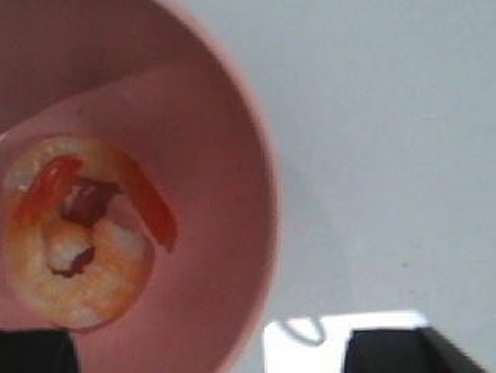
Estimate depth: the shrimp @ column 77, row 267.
The camera sees the shrimp @ column 77, row 267 at a depth of 0.238 m.
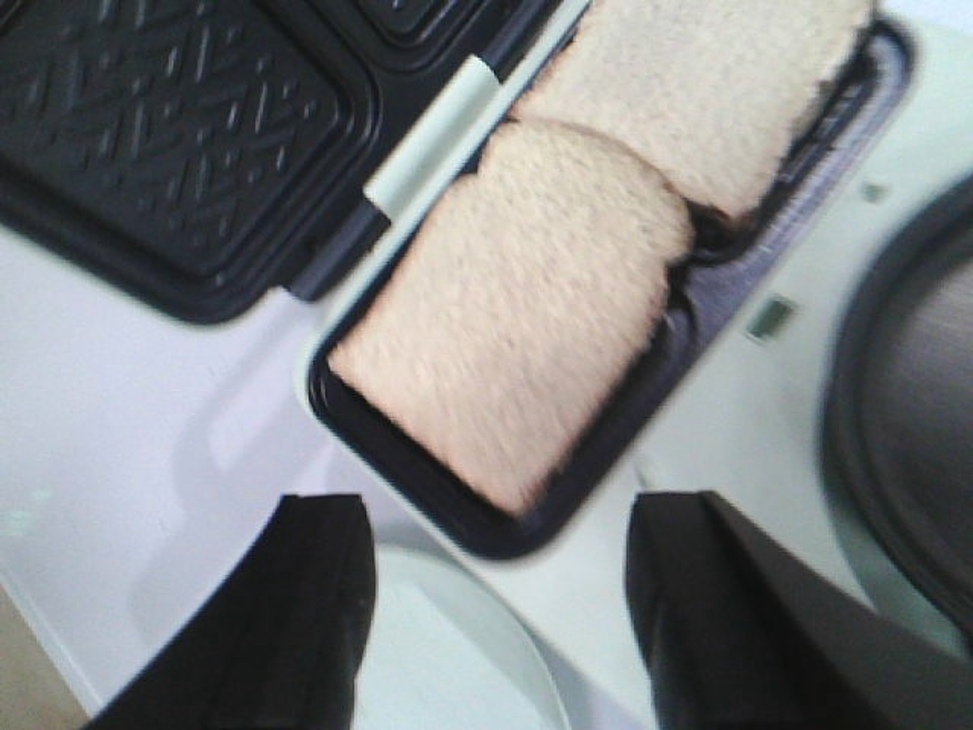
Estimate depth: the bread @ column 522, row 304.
The camera sees the bread @ column 522, row 304 at a depth of 0.238 m.
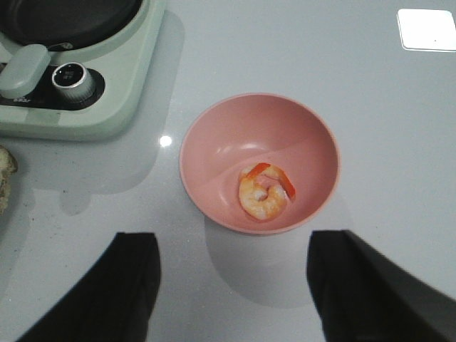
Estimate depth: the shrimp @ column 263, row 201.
The camera sees the shrimp @ column 263, row 201 at a depth of 0.317 m.
